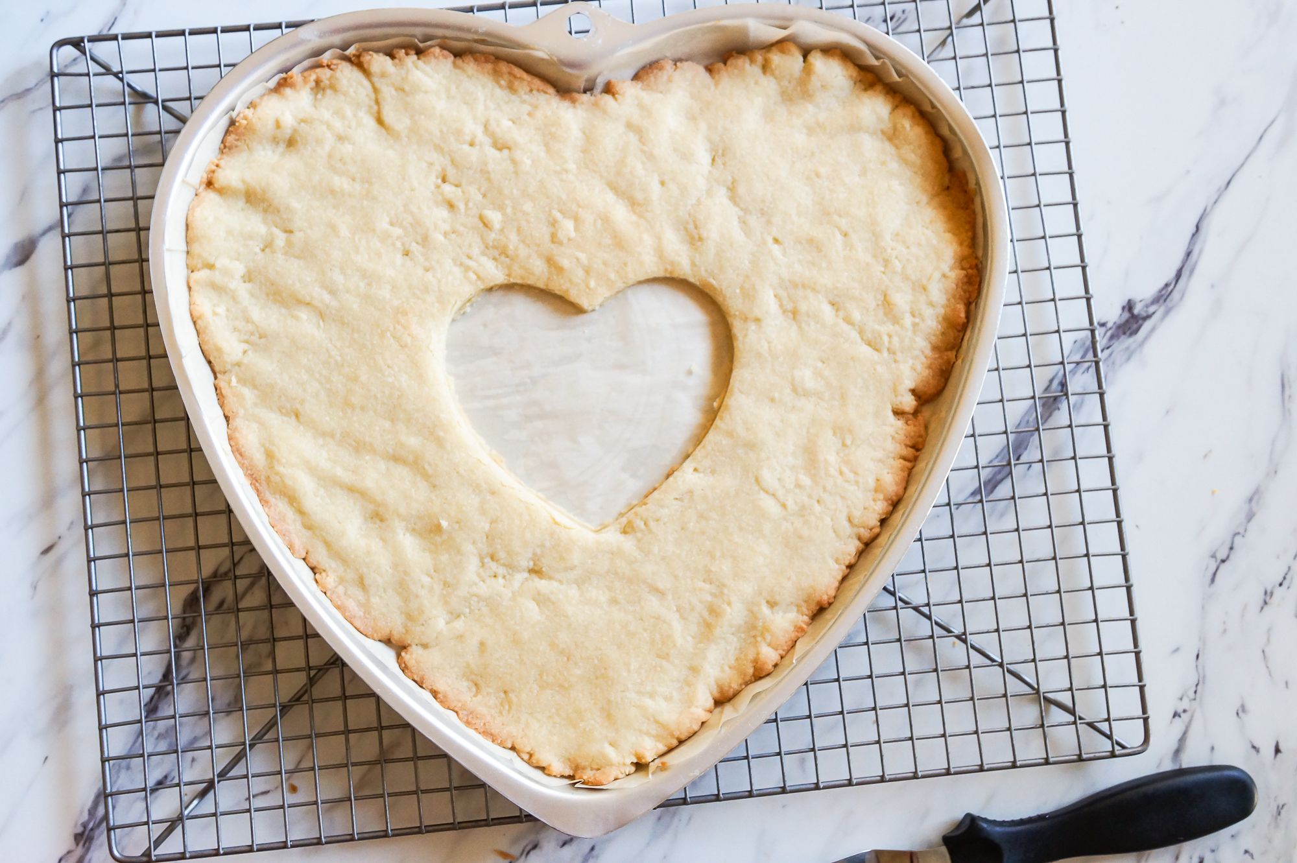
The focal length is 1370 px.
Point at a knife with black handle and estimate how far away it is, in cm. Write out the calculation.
Location: (1098, 821)
Opposite edges: (842, 860), (1254, 793)
Size in the image = sqrt((1254 - 842)**2 + (860 - 793)**2) = 417 px
Actual size ~ 14.5 cm
Depth = focal length * actual size / size in the image = 1370 * 14.5 / 417 = 47.6 cm
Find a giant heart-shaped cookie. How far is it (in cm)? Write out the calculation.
Location: (577, 225)
Opposite edges: (207, 355), (947, 362)
Size in the image = sqrt((947 - 207)**2 + (362 - 355)**2) = 740 px
Actual size ~ 24.5 cm
Depth = focal length * actual size / size in the image = 1370 * 24.5 / 740 = 45.4 cm
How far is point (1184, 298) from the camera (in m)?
0.506
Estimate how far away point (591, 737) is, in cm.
44.5
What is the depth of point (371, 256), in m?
0.453
